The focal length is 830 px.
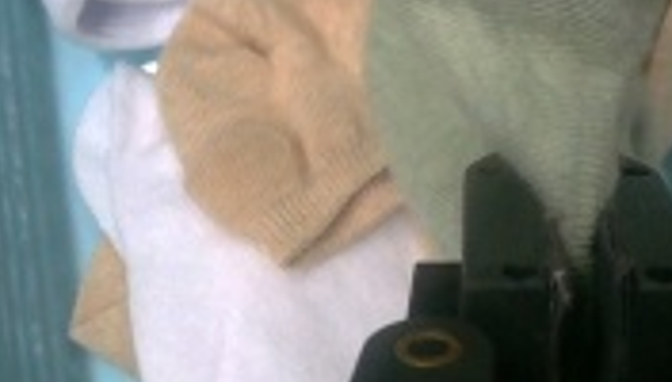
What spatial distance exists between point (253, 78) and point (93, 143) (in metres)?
0.04

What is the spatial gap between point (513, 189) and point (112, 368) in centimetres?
13.7

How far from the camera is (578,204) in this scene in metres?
0.09

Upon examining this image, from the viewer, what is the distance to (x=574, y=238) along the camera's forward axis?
92 mm

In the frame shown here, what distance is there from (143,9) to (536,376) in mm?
160

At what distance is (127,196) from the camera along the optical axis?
0.639 ft

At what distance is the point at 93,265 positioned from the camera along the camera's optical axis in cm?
20.3

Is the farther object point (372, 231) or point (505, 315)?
point (372, 231)

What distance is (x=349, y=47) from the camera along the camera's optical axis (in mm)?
194

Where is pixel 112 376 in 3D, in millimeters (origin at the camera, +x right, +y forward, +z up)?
(-51, 205, -43)

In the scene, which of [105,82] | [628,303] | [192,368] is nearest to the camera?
[628,303]

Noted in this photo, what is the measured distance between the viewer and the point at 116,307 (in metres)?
0.20

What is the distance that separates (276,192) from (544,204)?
92mm

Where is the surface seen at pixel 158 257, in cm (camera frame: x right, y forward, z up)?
(-3.7, 18.7, -1.4)

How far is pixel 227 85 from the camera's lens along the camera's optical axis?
7.63 inches

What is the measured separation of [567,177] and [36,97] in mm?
162

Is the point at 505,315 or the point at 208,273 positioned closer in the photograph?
the point at 505,315

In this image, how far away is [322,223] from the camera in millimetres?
175

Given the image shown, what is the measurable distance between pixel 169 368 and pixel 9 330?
0.165 ft

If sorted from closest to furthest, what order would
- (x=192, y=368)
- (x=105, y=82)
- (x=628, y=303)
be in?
(x=628, y=303)
(x=192, y=368)
(x=105, y=82)

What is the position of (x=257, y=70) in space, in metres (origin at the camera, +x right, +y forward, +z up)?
(-0.017, 0.196, 0.028)

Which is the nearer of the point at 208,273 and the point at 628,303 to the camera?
the point at 628,303

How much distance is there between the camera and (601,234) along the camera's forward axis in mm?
88
